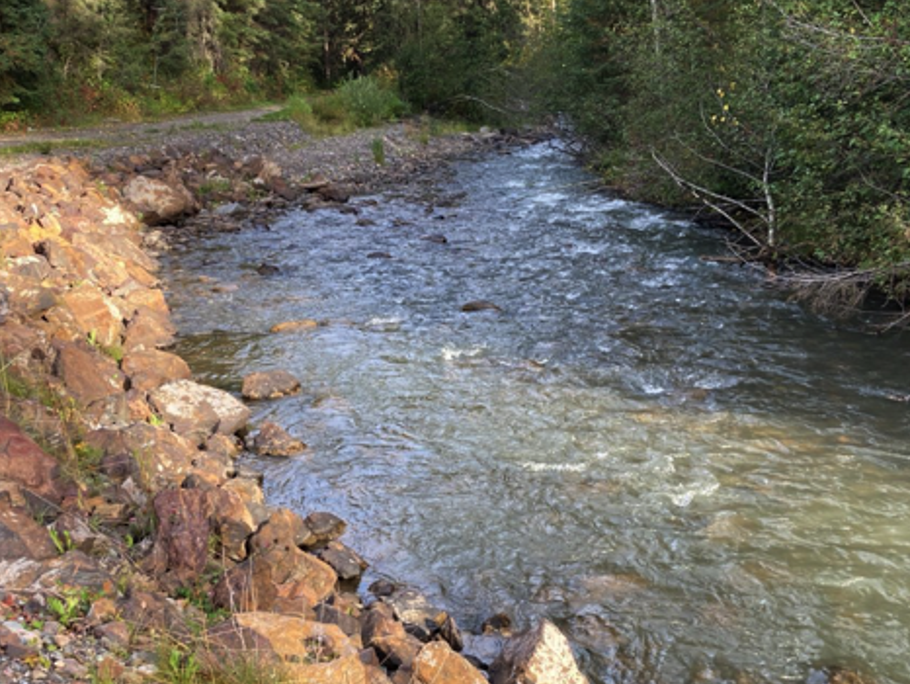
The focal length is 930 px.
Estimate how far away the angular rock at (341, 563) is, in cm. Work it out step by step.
Edge pixels: (326, 543), (360, 578)
Actual size ≈ 34.3 cm
Size in the image = sqrt((360 - 326)^2 + (578 - 543)^2) = 49 px
Distance from the camera = focal length * actual size / size in the image = 930 * 34.3 / 49 = 651.0 cm
